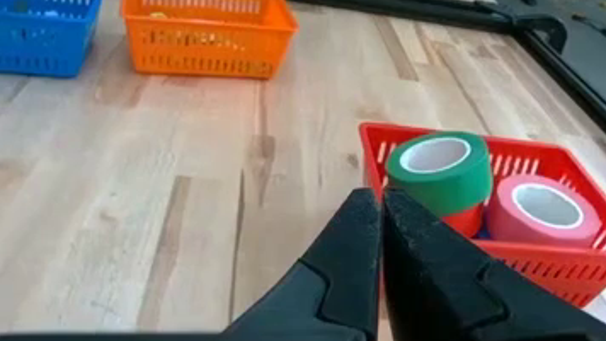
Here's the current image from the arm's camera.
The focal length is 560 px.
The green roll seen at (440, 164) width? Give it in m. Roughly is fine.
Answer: Approximately 0.06 m
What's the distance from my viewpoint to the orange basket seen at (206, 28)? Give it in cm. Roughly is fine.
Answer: Approximately 47 cm
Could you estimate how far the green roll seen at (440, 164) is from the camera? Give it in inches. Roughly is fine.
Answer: Approximately 13 in
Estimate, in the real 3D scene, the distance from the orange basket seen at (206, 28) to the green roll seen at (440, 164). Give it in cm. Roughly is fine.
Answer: Approximately 24 cm
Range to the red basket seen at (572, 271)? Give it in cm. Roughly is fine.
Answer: Approximately 30 cm
